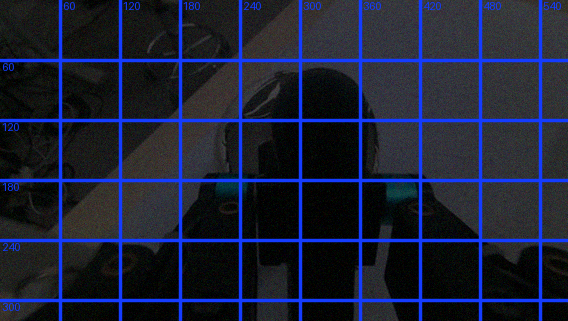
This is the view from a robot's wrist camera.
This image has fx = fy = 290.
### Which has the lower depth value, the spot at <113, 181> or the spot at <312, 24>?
spot at <113, 181>

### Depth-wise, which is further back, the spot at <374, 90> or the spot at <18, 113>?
spot at <18, 113>

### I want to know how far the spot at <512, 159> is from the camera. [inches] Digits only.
11.6

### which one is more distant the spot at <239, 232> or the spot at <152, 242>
spot at <152, 242>

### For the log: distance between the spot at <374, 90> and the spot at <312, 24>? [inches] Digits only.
5.9

